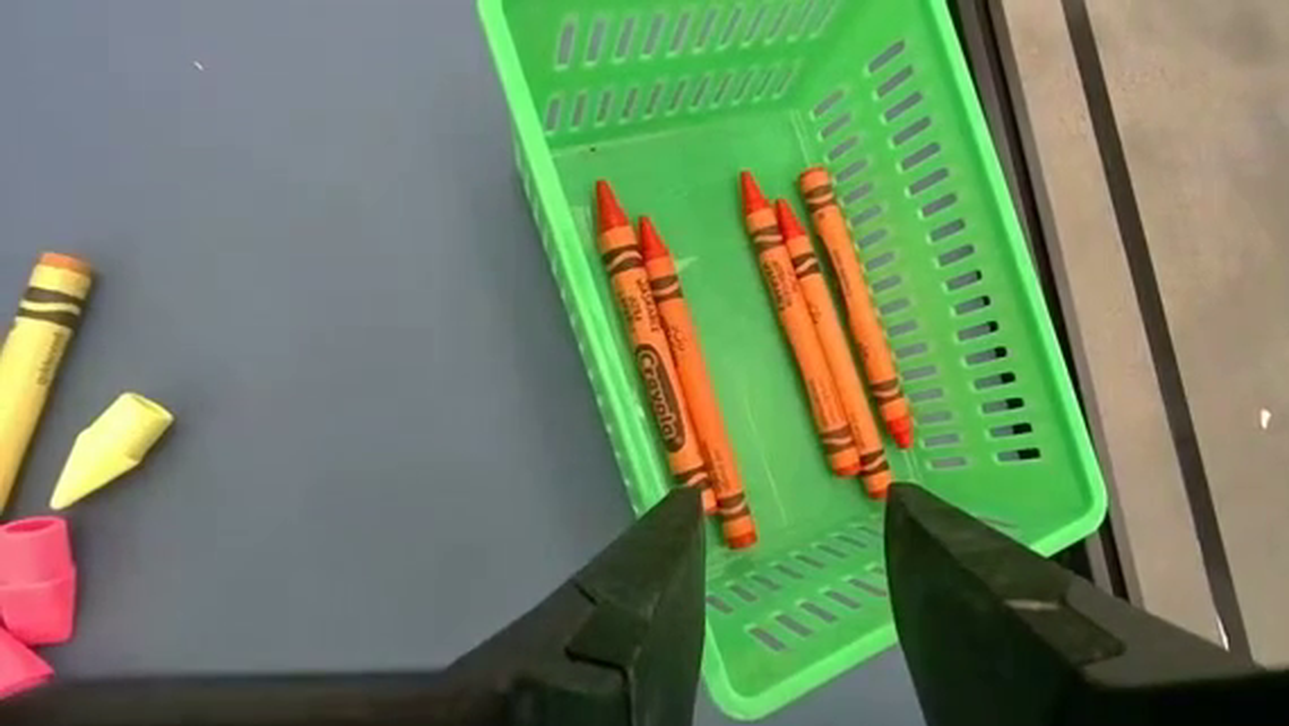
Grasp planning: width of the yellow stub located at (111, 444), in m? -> 0.012 m
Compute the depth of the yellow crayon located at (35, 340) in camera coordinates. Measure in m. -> 0.144 m
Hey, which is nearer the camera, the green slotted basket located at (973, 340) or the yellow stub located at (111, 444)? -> the yellow stub
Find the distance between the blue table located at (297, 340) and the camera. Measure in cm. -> 16.9 cm
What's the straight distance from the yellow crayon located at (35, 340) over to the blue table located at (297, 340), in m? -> 0.045 m
